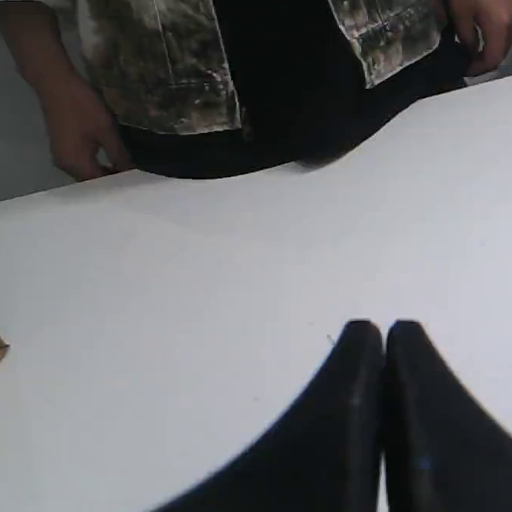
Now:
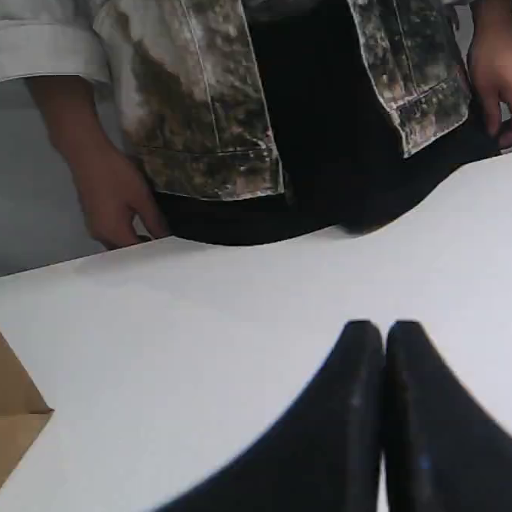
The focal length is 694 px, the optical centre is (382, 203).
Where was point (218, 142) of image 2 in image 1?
[171, 74]
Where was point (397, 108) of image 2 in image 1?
[359, 36]
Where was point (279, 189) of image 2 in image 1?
[236, 124]
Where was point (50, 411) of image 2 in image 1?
[5, 346]
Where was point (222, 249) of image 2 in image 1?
[180, 184]
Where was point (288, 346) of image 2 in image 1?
[247, 279]
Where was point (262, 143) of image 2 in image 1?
[218, 75]
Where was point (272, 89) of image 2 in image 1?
[227, 20]
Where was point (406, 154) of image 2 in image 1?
[369, 85]
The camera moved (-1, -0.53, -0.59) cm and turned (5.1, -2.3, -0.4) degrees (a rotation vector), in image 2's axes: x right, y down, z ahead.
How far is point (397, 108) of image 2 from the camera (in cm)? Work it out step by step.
Match in image 1: (359, 36)
Lens distortion: small
Corrected for the turn = (359, 36) rotated by (-5.1, 2.3, 0.4) degrees = (388, 100)
Shift in x = 388 - 397 = -9 px, too small to triangulate
Depth by eye ≈ 63.6 cm
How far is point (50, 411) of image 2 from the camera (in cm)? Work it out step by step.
Match in image 1: (5, 346)
Lens distortion: small
Corrected for the turn = (5, 346) rotated by (-5.1, 2.3, 0.4) degrees = (31, 405)
Shift in x = 31 - 50 = -19 px
Pixels from centre = 31 - 382 = -351 px
Depth = (focal length * move right - pixels from centre * move ahead) / shift = (694 * (-1) - (-351) * (-0.59)) / (-19) = (-694 - 207.09) / (-19) = -901.09 / (-19) = 47.4 cm
